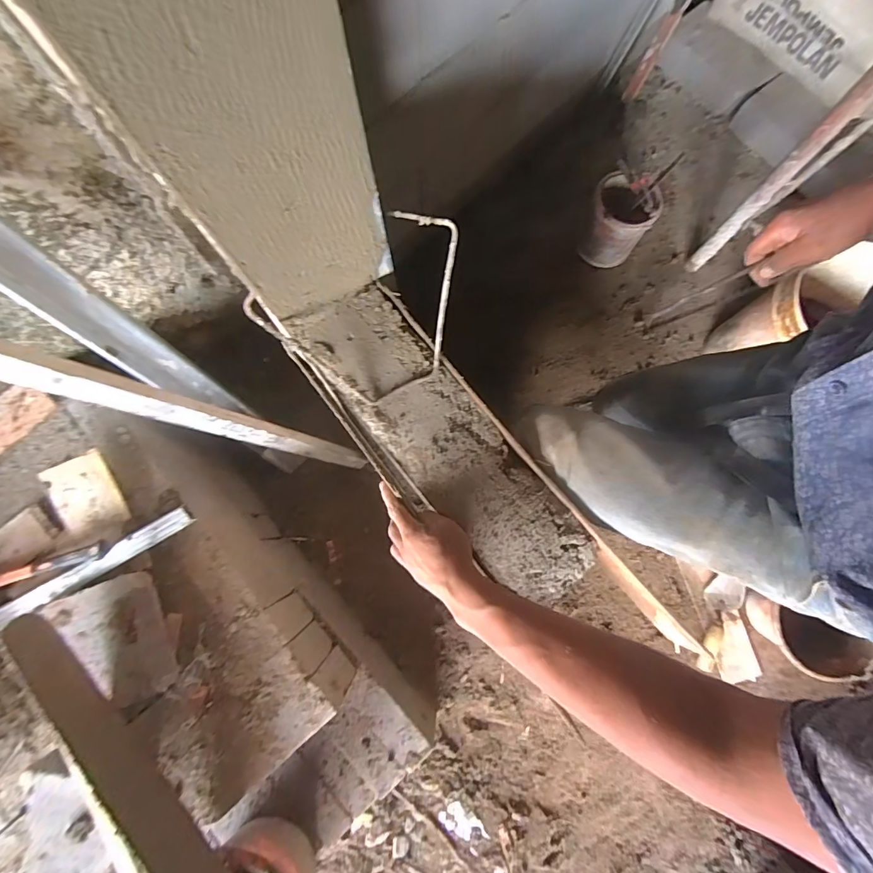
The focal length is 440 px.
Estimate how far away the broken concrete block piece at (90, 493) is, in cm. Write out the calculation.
Endpoints: (68, 460), (99, 528)
True size ≈ 13.5 cm
Size in the image = √((99 - 68)² + (528 - 460)²) = 75 px
Distance from the camera = focal length × true size / size in the image = 440 × 13.5 / 75 = 79.2 cm
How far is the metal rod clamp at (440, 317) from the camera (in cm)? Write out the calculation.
Endpoints: (402, 211), (380, 402)
True size ≈ 24.9 cm
Size in the image = √((402 - 380)² + (402 - 211)²) = 192 px
Distance from the camera = focal length × true size / size in the image = 440 × 24.9 / 192 = 57.1 cm
